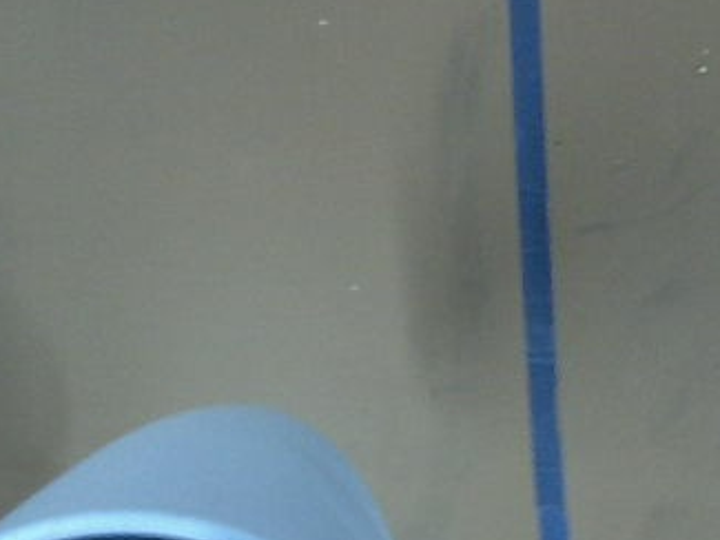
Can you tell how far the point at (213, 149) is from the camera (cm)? 34.6 cm.
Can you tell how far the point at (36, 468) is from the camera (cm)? 35.4 cm.
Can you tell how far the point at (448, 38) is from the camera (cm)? 34.0 cm.
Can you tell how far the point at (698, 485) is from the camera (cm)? 34.1 cm.
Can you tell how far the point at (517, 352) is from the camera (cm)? 34.2 cm.
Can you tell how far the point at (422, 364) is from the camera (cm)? 34.4 cm.
